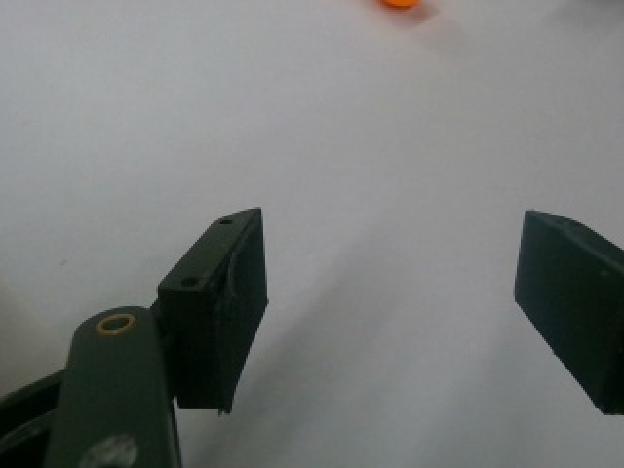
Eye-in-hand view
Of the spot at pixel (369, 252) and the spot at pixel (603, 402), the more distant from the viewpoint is the spot at pixel (369, 252).
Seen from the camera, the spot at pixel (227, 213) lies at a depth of 16 cm.
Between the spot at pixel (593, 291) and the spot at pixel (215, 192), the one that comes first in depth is the spot at pixel (593, 291).
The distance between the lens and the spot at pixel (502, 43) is 25 cm.
